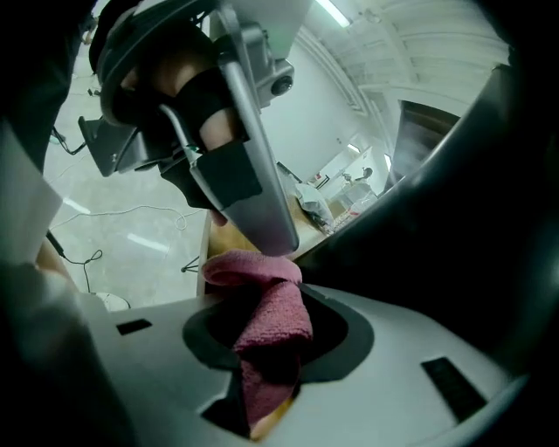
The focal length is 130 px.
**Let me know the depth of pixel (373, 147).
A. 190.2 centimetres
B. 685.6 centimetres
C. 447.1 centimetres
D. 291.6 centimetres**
D

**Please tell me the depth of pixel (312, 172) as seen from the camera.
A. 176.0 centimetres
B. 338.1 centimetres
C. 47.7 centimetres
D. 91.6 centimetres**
B

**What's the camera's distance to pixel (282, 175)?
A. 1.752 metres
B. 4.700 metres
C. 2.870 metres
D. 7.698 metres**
C

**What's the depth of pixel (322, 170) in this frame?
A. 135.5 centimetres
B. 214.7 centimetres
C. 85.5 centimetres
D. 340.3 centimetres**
D

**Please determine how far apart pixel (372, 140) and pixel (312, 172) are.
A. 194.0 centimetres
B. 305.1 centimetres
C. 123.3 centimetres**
A

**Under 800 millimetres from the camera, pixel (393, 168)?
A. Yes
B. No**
B

